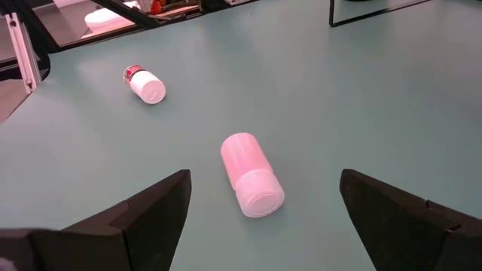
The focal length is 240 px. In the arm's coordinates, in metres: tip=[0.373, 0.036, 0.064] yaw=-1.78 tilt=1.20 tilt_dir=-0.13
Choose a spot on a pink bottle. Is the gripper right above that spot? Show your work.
Pink bottle: at (260, 194)
Where the gripper would land: (283, 250)
Error right in the image ≈ -0.010 m
Error up in the image ≈ 0.026 m
Image right, in the arm's axes = (cos(yaw), sin(yaw)) = (cos(-1.78), sin(-1.78)) = (-0.208, -0.978)
Image up, in the arm's axes = (-sin(yaw), cos(yaw)) = (0.978, -0.208)
Move = error right × image right + error up × image up = -0.010 × (-0.208, -0.978) + 0.026 × (0.978, -0.208) = (0.028, 0.004) m
Target = tip + move = (0.373, 0.036) + (0.028, 0.004) = (0.401, 0.040) m
Distance to move = √(0.028² + 0.004²) = 0.028 m
Lined up (within 0.02 m)? 0.028 ≥ 0.02, so no
